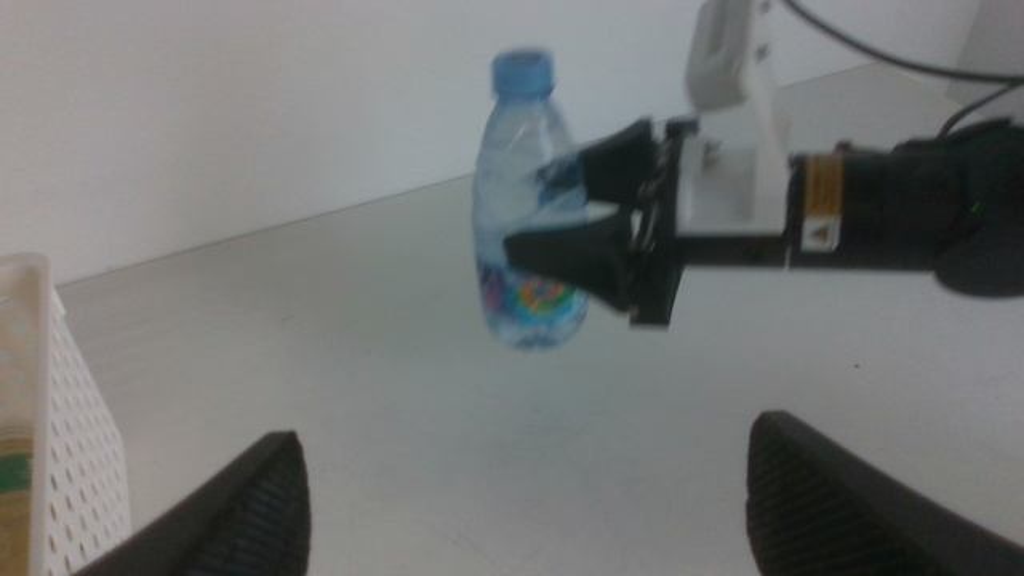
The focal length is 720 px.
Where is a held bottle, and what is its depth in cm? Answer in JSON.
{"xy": [528, 208], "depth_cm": 38.4}
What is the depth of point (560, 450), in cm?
46.7
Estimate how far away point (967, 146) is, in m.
0.325
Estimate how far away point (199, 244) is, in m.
0.631
